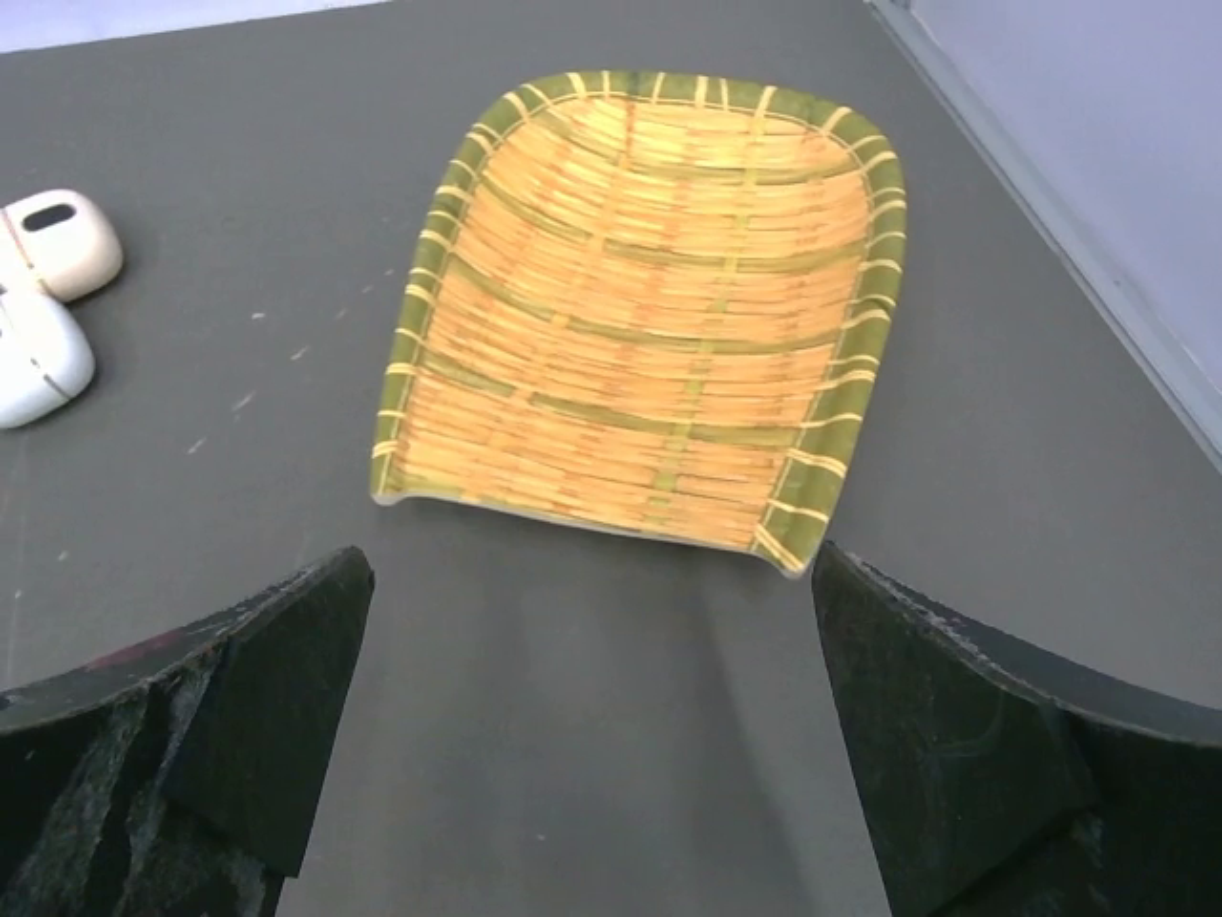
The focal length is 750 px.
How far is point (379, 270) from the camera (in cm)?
30.4
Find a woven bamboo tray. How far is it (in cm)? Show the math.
Position in the image: (650, 325)
Endpoints: (412, 266), (883, 347)
Size in the image = √((883 - 412)² + (347 - 266)²) = 478 px
Physical size ≈ 15.7 cm
Distance from the camera = focal length · physical size / size in the image = 750 · 15.7 / 478 = 24.6 cm
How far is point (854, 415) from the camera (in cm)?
22.2
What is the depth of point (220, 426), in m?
0.265
